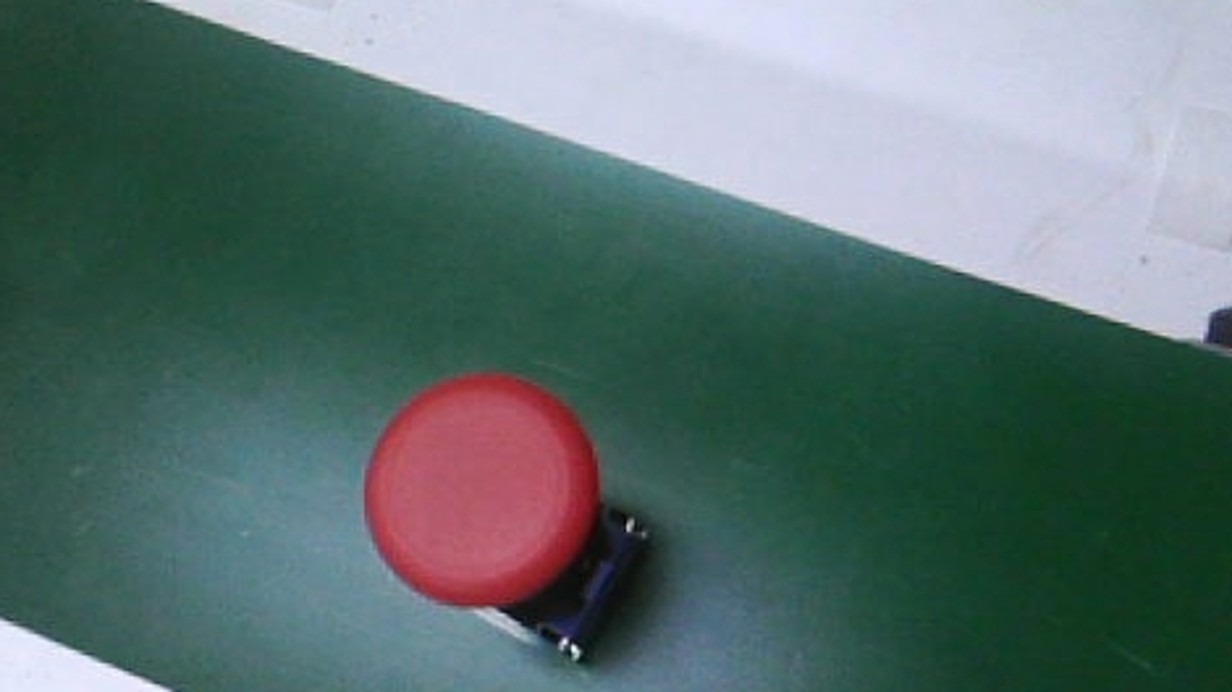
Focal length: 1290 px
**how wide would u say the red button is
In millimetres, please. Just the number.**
35

